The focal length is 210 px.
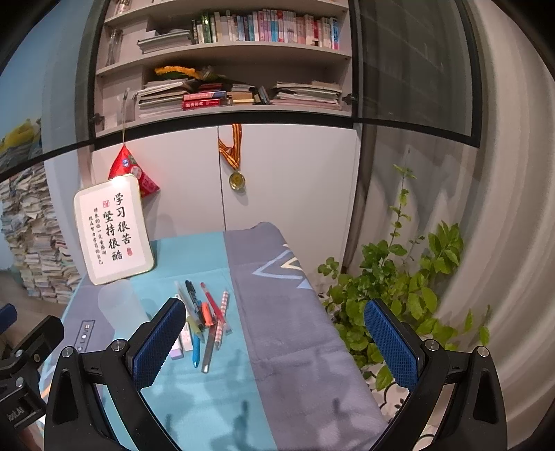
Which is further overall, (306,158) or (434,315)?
(306,158)

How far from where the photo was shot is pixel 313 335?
1.069 feet

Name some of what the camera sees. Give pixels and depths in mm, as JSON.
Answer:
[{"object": "erasers", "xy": [184, 342], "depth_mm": 293}, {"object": "plant", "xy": [395, 288], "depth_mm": 556}, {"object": "cup", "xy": [120, 309], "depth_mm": 240}, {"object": "pens", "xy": [208, 319], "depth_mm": 328}]

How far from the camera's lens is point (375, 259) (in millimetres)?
523

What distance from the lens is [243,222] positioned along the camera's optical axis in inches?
32.48

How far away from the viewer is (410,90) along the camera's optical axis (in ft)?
1.52

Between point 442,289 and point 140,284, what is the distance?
0.82 m

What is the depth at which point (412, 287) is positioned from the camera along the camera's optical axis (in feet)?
1.69

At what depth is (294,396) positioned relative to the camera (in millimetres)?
232

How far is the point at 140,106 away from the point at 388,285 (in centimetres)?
104.8

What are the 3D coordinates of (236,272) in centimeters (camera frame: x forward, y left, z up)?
(47.0, 8.7, -8.0)

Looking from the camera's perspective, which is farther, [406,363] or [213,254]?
[213,254]

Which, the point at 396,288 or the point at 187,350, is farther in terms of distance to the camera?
the point at 396,288

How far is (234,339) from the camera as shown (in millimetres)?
319

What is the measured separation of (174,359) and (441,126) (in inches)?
31.07

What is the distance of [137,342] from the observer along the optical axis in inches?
2.51

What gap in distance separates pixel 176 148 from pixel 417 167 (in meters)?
0.82

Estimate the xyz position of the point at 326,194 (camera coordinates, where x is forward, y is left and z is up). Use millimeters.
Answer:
(837, -204, 170)
